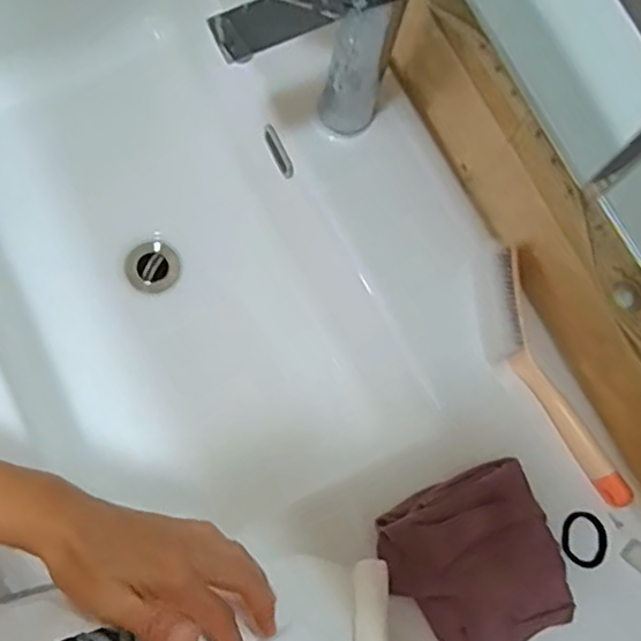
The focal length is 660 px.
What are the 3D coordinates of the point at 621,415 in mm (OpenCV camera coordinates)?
(232, 80, 556)

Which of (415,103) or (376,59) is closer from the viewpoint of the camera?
(376,59)

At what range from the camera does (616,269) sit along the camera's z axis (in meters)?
0.49

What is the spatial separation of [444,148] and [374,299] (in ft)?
0.48

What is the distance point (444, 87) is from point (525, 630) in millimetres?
443

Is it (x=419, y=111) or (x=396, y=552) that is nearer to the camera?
(x=396, y=552)

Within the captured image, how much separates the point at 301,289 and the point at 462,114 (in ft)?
0.73

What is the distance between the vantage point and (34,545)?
0.34 m

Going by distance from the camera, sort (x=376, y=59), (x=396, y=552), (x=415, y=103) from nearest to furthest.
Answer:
(x=396, y=552) → (x=376, y=59) → (x=415, y=103)

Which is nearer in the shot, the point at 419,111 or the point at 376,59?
the point at 376,59

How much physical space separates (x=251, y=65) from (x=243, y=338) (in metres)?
0.33

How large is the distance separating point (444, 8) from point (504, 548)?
41.5cm

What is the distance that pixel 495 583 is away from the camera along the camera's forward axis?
19.71 inches

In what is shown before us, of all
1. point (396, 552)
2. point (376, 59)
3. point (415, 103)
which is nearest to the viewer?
point (396, 552)

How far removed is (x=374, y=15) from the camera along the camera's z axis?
0.52 metres

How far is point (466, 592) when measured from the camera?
1.626ft

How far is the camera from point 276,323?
0.71 m

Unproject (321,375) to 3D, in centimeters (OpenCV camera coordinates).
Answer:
(-0.3, 5.9, 67.3)

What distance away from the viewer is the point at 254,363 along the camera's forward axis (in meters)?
0.70

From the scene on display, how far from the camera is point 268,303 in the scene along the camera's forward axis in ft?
2.37

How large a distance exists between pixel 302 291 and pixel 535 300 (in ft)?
0.77

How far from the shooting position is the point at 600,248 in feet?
1.64

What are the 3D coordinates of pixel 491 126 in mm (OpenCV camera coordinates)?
(129, -147, 574)
